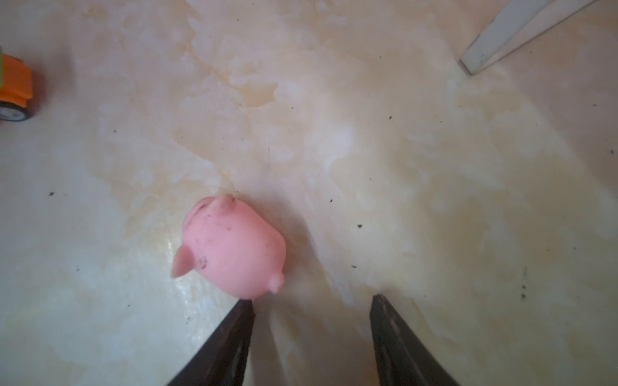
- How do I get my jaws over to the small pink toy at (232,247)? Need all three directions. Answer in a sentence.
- The move is 0.029m to the left, 0.030m up and 0.003m forward.
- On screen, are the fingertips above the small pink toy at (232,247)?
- No.
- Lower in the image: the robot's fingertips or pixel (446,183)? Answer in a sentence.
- The robot's fingertips are lower in the image.
